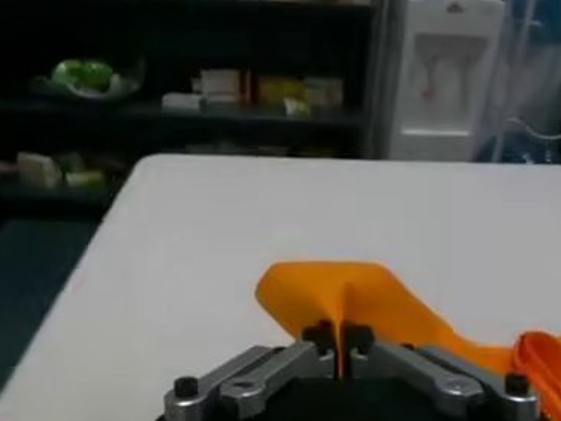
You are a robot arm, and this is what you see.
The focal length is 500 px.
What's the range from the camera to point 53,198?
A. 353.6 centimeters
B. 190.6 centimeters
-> B
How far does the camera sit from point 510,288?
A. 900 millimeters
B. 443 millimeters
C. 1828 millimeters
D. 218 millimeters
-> B
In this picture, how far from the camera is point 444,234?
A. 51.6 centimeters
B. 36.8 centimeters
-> A
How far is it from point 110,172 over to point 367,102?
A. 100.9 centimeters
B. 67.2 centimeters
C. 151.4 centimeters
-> A
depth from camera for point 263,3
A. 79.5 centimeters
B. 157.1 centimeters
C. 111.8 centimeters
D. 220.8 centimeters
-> B
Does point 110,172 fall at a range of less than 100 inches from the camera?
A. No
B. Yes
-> B
